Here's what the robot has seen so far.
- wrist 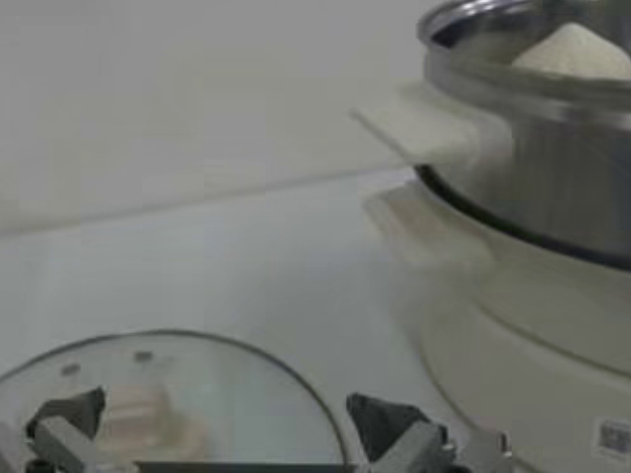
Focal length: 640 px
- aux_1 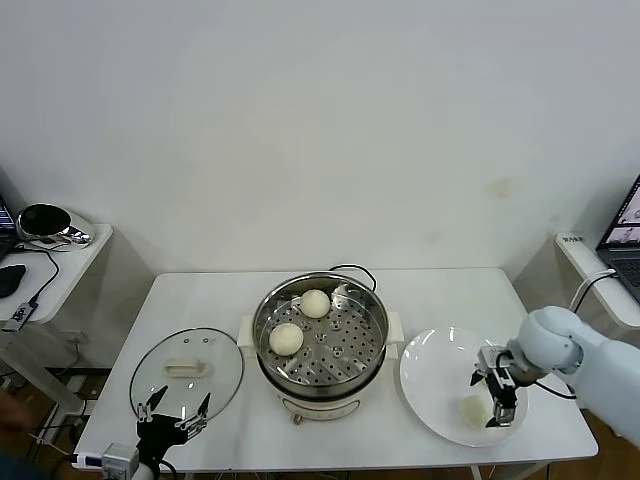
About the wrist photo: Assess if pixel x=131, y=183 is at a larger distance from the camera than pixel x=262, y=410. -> Yes.
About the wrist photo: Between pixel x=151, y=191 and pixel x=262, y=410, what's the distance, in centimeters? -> Approx. 33.6 cm.
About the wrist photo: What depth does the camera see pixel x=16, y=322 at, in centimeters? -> Approx. 50.4 cm.
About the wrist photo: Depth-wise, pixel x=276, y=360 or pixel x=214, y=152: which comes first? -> Pixel x=276, y=360.
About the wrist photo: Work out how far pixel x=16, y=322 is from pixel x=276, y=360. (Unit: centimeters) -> Approx. 23.0 cm.
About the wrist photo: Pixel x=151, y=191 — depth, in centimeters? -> Approx. 67.0 cm.
